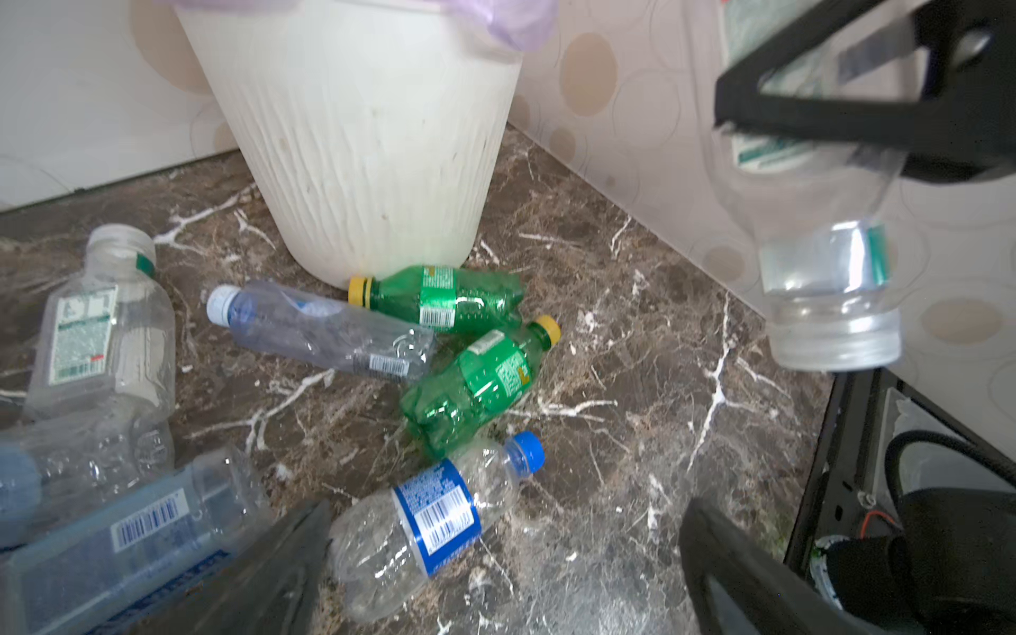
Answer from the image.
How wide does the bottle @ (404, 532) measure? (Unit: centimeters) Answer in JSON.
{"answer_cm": 5.6}
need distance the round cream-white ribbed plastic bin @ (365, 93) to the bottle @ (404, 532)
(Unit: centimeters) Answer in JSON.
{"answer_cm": 24.8}
